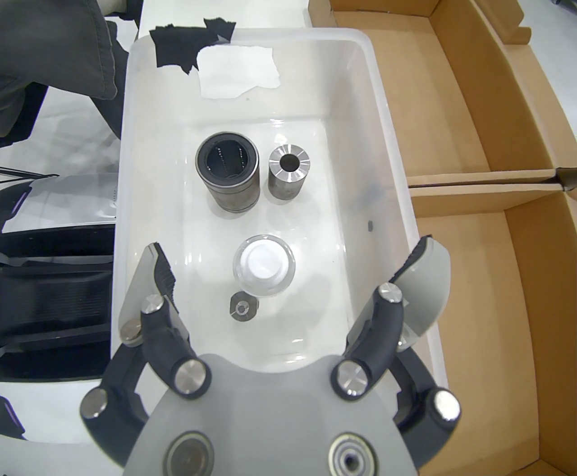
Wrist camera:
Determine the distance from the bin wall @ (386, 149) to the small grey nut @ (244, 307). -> 16.4 centimetres
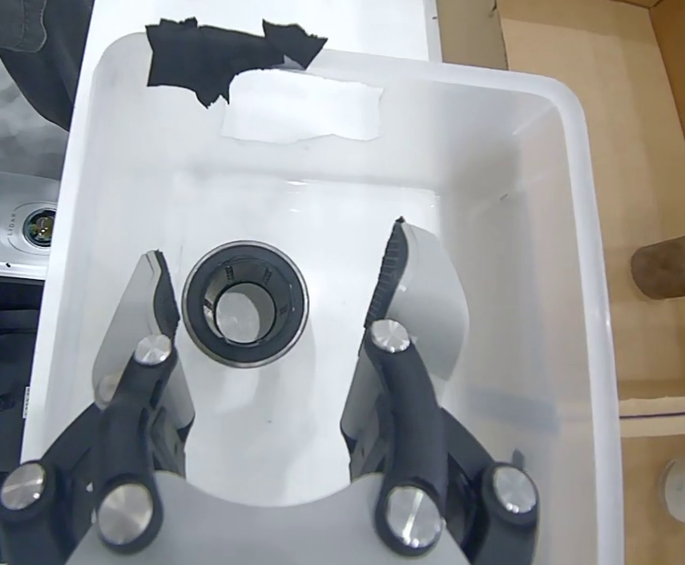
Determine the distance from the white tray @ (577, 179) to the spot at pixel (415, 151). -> 8.1 centimetres
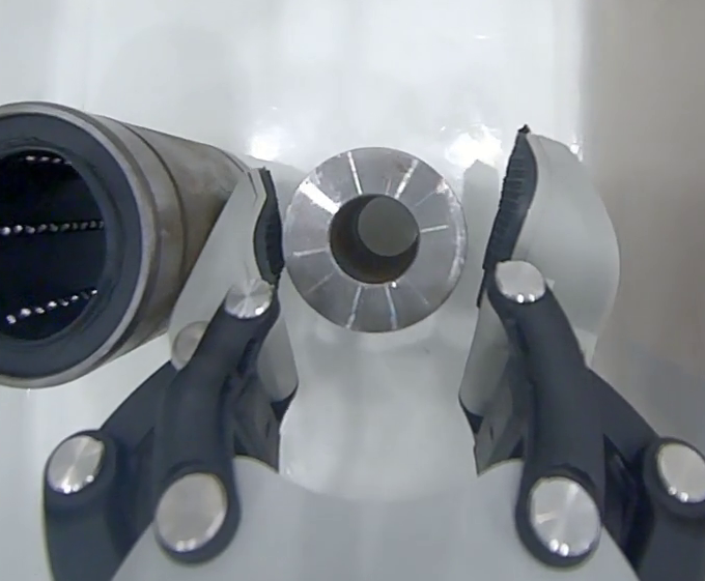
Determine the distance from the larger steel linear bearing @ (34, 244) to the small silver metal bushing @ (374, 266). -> 7.1 centimetres
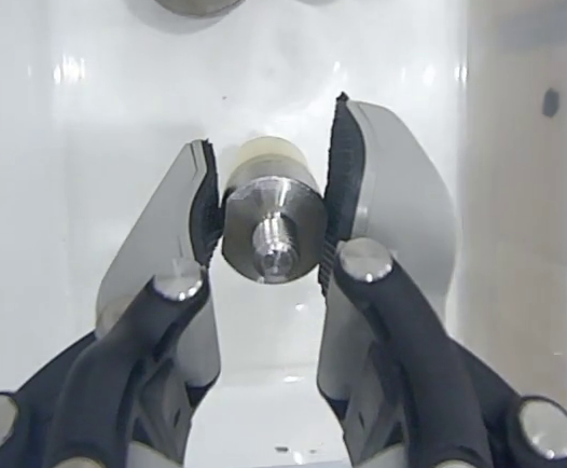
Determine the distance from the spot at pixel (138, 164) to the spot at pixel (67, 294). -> 6.0 centimetres
